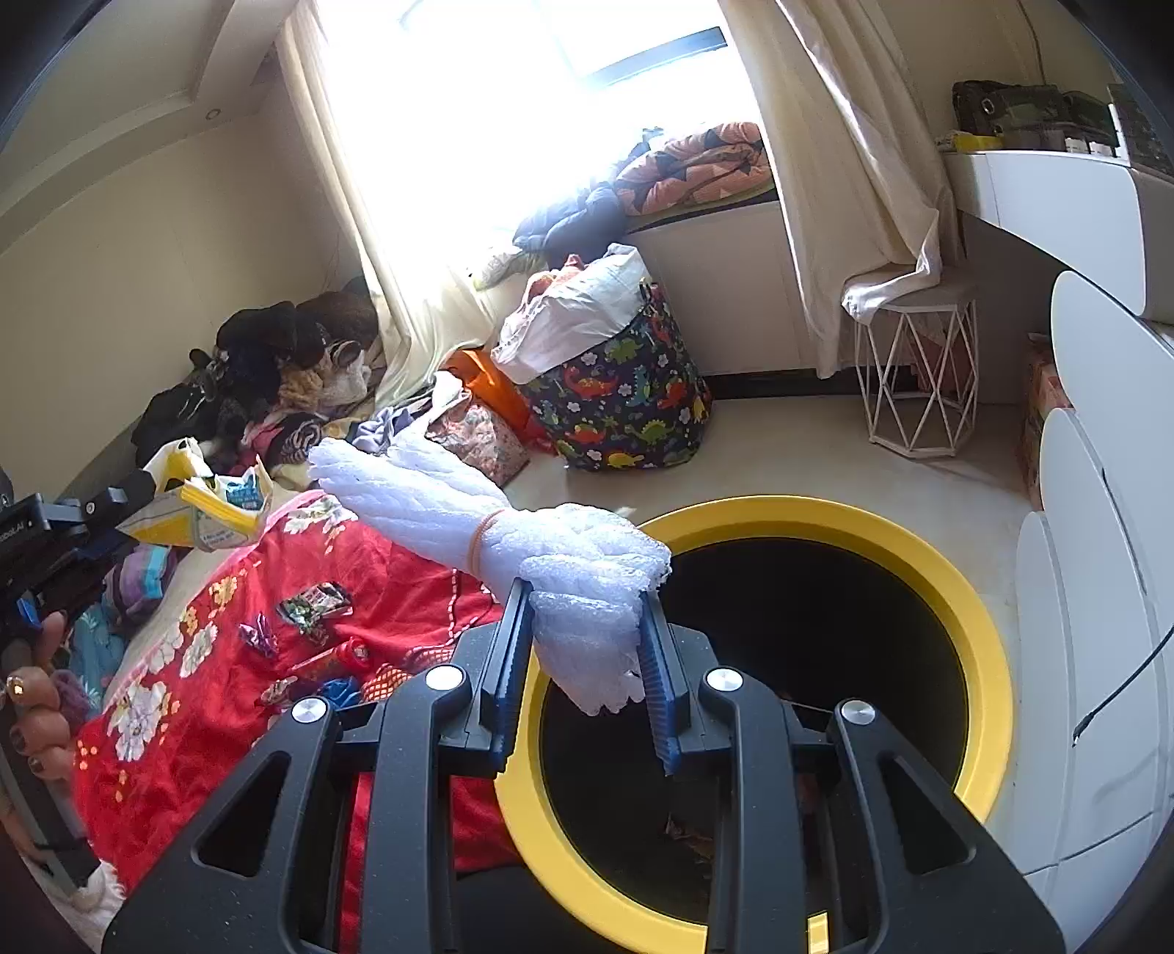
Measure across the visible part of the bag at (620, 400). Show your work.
True size ~ 49.3 cm
Opposite edges: (555, 445), (688, 355)
Size in the image = sqrt((688 - 555)**2 + (445 - 355)**2) = 161 px
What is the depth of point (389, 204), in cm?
146.2
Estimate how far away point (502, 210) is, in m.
1.902
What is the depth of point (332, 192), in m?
1.439
